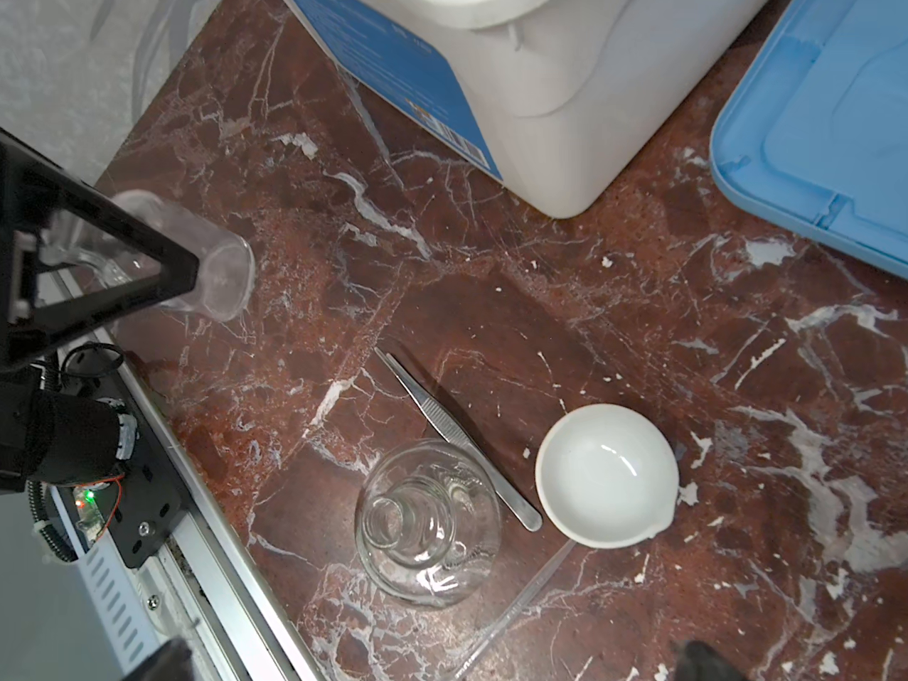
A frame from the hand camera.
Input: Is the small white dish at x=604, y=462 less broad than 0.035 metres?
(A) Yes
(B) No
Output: (B)
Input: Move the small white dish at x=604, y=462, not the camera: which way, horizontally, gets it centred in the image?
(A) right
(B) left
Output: (B)
